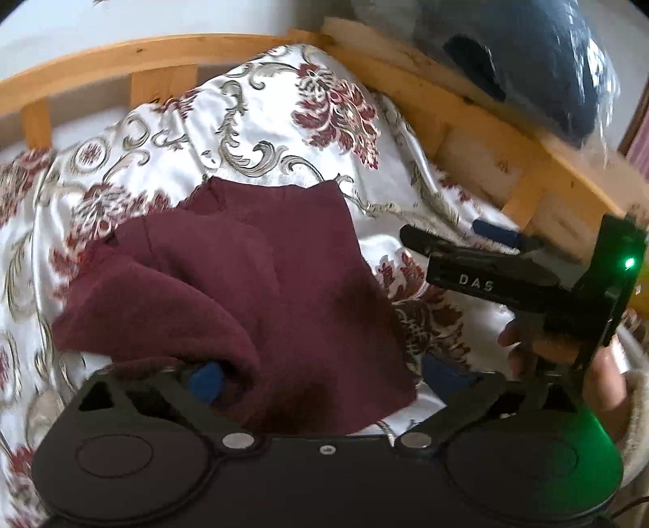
Between the surface at column 536, row 201 and the surface at column 115, row 180, the distance is 59.1cm.
The vector from the surface at column 354, row 295 to the surface at column 412, row 289 has a length of 6.3cm.
The distance from the camera to the surface at column 412, row 289 is 30.4cm.
The distance separating the surface at column 566, row 247 and the surface at column 476, row 364 is roughly 28.9cm.
Looking through the camera, the surface at column 115, row 180 is about 29.3cm away.
The surface at column 504, row 166 lies at roughly 39.8cm from the camera.
The distance between the lens and the surface at column 536, row 201 is 38.0cm.
From the viewpoint of this photo, the surface at column 354, row 295 is 29.1cm away.
